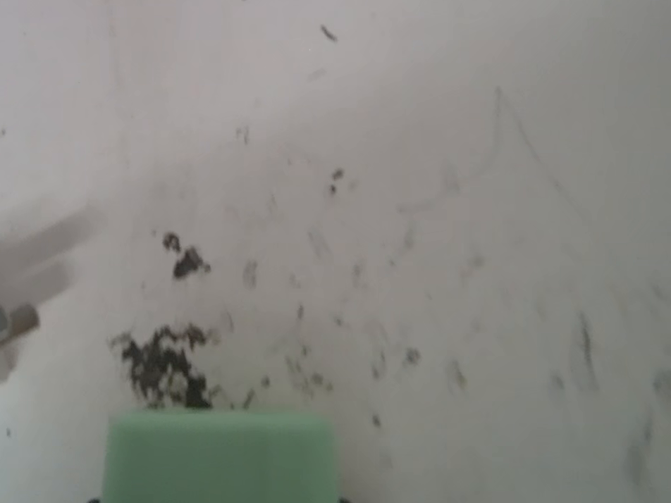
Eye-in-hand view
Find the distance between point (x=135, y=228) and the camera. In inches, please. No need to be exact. roughly 4in
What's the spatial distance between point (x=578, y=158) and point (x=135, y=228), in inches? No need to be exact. roughly 4in
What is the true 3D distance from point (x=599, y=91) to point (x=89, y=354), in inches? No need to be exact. roughly 5in
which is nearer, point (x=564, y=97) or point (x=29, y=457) point (x=29, y=457)
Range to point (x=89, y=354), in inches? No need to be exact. roughly 4in
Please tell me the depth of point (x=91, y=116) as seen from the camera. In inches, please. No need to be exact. roughly 5in
